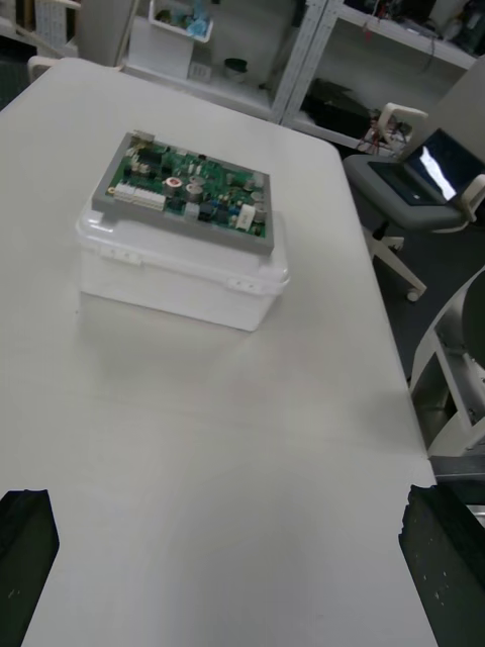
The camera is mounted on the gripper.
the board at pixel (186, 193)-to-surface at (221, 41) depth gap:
2.268 m.
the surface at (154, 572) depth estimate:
0.337 m.
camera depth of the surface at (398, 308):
2.042 m.
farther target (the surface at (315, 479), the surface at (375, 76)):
The surface at (375, 76).
